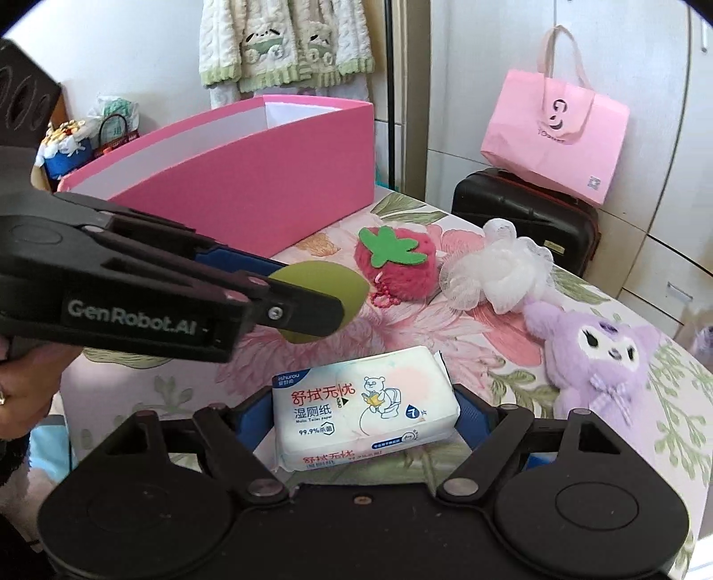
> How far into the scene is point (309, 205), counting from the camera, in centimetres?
about 27.9 cm
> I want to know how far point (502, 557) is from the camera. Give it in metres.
about 0.037 m
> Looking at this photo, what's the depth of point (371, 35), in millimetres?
about 831 mm
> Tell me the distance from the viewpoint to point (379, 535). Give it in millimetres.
about 45 mm
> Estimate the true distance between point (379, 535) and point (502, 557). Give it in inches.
about 0.8 in
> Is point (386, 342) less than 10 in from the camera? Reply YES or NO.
YES
